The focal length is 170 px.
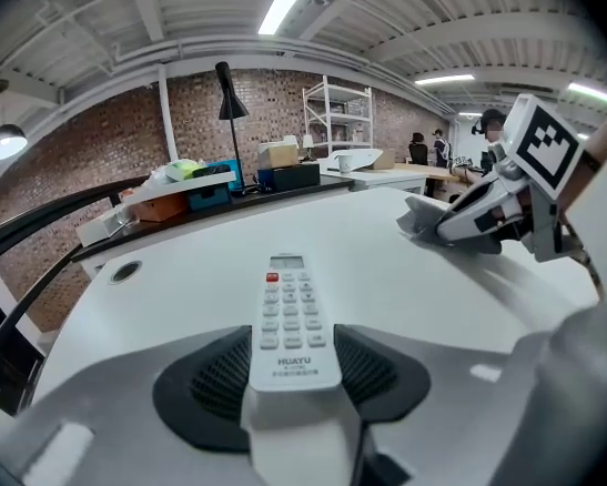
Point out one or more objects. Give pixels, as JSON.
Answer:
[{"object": "remote", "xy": [292, 316]}]

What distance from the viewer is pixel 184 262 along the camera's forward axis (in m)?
0.210

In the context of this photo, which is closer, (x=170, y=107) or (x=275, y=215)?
(x=275, y=215)

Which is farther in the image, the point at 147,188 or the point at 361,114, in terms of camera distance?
the point at 361,114

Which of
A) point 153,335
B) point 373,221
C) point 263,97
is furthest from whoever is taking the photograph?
point 263,97

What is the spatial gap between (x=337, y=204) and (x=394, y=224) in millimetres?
149

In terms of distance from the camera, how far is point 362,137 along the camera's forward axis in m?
2.464

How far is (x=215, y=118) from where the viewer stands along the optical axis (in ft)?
6.065

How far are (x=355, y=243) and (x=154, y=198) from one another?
1.855 feet

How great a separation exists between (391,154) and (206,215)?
3.786ft

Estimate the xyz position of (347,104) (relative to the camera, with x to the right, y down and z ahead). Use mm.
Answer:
(867, -2536, 2559)

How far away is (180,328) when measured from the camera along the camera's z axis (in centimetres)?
11.6

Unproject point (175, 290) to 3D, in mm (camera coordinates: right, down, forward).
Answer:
(-148, 56, 159)

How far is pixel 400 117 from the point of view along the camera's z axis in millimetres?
3287

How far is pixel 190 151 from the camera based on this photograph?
187.8 cm

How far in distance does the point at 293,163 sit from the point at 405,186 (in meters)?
0.611

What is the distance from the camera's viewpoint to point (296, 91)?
2166mm

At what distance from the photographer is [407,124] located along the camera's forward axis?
3.490 m
